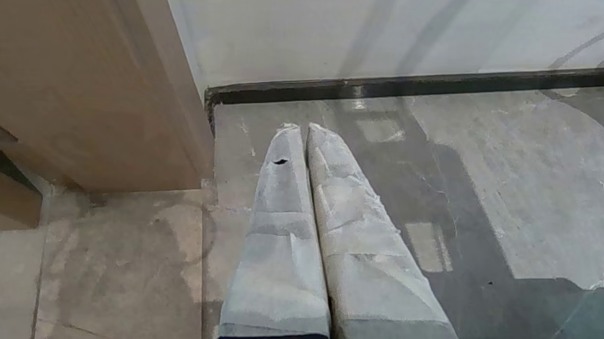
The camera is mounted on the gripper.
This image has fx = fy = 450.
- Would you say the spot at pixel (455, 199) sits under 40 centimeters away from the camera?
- No.
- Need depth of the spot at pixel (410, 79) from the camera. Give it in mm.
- Looks like 764 millimeters.
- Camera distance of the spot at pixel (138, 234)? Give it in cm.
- 67.0 centimeters or so.
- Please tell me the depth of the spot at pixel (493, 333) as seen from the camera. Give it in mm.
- 659 millimeters, roughly.
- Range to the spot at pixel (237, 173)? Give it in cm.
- Looks like 71.6 centimeters.
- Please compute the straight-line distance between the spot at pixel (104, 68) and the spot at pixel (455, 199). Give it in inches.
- Around 21.8 inches.
